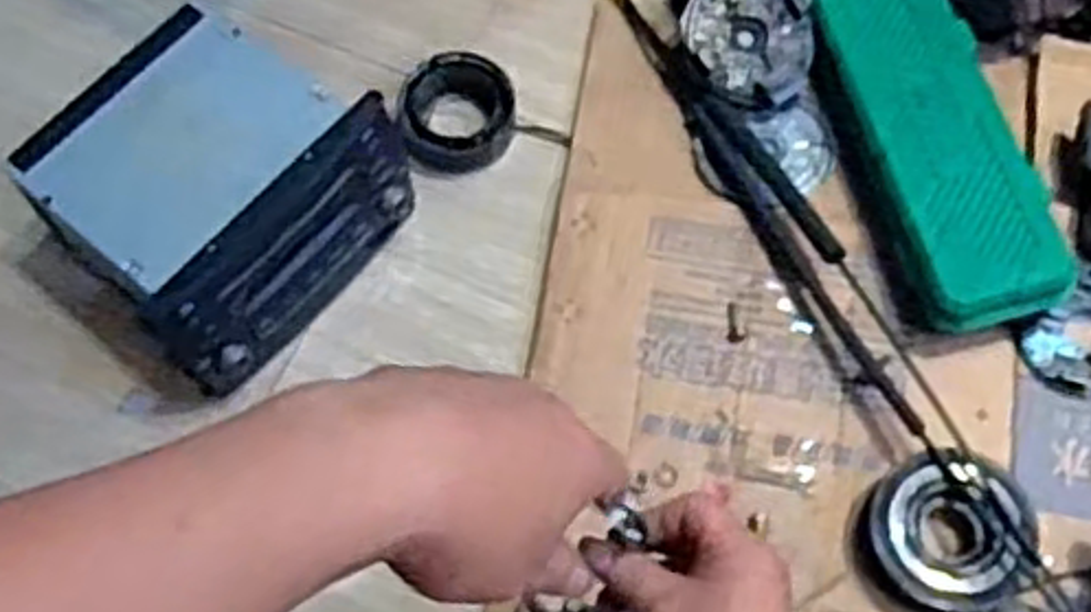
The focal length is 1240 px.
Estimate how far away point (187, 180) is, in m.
0.79
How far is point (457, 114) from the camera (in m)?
0.92
